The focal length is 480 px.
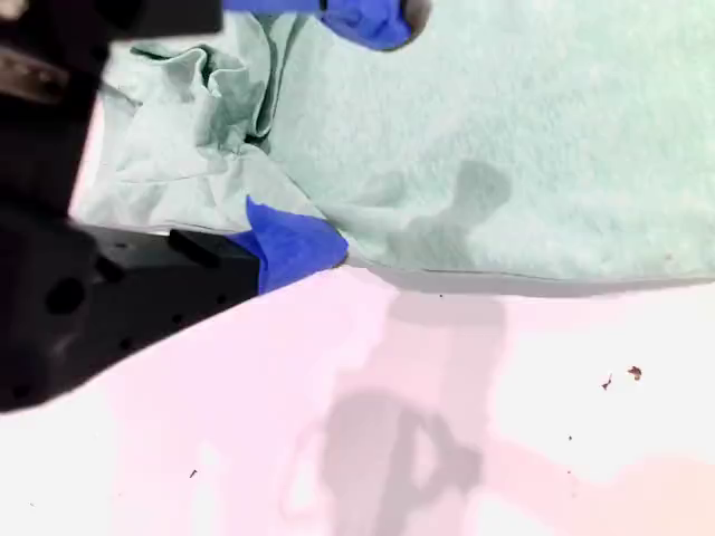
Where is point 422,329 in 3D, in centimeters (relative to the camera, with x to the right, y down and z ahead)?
(1.4, 2.8, 17.0)

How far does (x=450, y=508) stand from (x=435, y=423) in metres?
0.026

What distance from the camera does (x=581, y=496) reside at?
131 millimetres

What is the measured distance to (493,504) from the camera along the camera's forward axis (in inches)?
5.64

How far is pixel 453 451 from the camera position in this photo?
15.4cm

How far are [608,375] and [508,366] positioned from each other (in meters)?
0.028

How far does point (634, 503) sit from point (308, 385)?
116mm

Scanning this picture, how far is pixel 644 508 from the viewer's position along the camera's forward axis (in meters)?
0.123

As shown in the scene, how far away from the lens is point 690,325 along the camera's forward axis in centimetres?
12.6

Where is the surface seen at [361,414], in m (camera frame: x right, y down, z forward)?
(-0.008, 0.063, 0.176)

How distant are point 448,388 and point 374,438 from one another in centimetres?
3.5

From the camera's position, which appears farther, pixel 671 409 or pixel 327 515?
pixel 327 515

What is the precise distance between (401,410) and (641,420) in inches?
2.89

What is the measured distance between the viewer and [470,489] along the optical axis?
0.148m

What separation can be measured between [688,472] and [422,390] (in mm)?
76

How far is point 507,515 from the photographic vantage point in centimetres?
14.0

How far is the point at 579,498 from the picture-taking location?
5.16 inches

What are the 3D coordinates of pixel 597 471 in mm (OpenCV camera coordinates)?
(57, 62, 130)

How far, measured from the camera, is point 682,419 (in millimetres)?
123
